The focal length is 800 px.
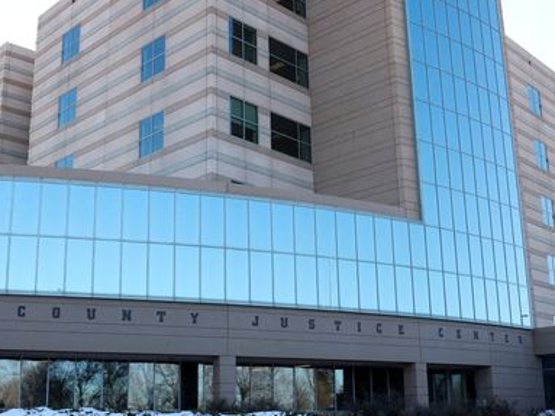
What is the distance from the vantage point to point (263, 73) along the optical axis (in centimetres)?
4715

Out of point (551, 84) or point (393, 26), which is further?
point (551, 84)

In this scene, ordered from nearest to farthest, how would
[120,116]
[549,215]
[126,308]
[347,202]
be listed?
[126,308] < [347,202] < [120,116] < [549,215]

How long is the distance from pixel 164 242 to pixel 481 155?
77.5ft

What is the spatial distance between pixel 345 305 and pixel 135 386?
36.4ft

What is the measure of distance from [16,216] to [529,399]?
106 feet

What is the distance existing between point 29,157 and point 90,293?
2734 centimetres

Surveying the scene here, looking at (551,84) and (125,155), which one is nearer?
(125,155)

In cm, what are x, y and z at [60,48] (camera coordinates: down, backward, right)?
(-1159, -5683, -1577)

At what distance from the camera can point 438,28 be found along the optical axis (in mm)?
50128

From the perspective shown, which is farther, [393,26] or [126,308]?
[393,26]

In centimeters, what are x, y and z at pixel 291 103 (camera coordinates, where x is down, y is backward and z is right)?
(-635, -4878, 85)

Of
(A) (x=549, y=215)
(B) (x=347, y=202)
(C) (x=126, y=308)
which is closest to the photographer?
(C) (x=126, y=308)

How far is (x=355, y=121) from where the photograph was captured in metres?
47.6

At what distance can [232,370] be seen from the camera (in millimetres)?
36103

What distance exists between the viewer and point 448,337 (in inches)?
1747

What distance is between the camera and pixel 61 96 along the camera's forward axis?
55.2 meters

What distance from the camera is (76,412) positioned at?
83.6 feet

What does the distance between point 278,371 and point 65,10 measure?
32106 millimetres

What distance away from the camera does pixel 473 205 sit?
4883cm

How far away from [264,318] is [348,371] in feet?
27.3

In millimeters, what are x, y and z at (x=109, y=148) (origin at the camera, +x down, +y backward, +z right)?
(-3745, -49445, -10576)

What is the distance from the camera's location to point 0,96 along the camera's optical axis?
61670mm
